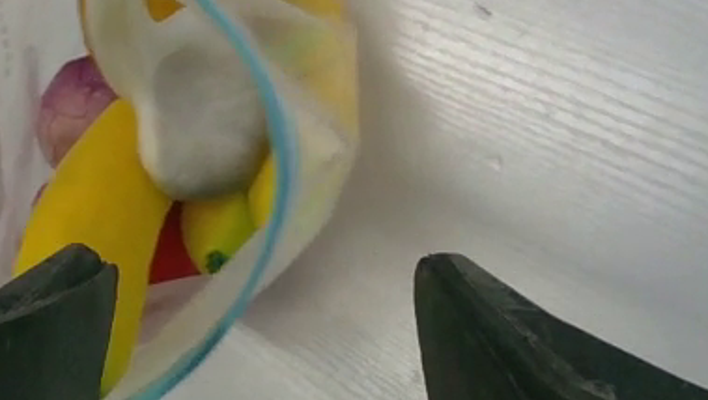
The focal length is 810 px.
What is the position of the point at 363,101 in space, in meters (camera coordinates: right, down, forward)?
(0.003, -0.043, 0.349)

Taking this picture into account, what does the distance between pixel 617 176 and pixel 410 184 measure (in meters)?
0.080

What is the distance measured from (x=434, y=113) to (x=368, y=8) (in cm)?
5.5

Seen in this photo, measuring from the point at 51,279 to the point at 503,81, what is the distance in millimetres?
245

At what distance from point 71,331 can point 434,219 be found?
230 millimetres

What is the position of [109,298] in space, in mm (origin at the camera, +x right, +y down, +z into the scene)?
(-46, 18, 148)

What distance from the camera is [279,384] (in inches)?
14.06

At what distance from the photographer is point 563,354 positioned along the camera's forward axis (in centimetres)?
9.6

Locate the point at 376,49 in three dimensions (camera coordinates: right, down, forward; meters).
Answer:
(0.009, -0.065, 0.348)

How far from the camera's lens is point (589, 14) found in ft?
1.053

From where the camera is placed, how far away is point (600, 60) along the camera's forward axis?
0.319 metres

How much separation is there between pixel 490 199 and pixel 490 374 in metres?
0.230

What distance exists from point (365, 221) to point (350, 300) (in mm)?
34

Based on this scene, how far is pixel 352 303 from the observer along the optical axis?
0.347 metres

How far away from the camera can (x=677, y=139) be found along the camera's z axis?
12.21 inches

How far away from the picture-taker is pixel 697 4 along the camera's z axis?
30.9 centimetres

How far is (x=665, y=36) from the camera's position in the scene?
0.312m

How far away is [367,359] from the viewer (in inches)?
13.57
